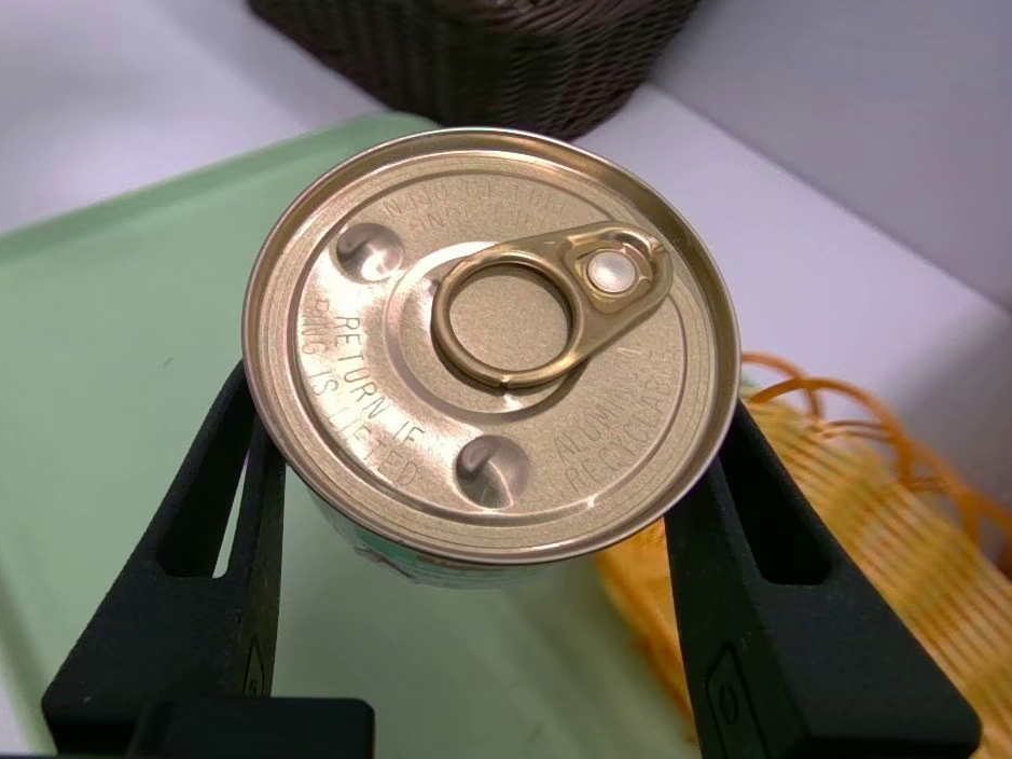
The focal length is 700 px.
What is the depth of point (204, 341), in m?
0.281
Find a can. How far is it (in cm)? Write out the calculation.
Location: (489, 340)
Endpoints: (257, 406), (725, 289)
Apparent size = √((725 - 257)² + (406 - 289)²) = 482 px
Actual size ≈ 6.7 cm
Distance from the camera = focal length · actual size / apparent size = 700 · 6.7 / 482 = 9.7 cm
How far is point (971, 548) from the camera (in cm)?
20.1
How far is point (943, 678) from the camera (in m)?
0.069
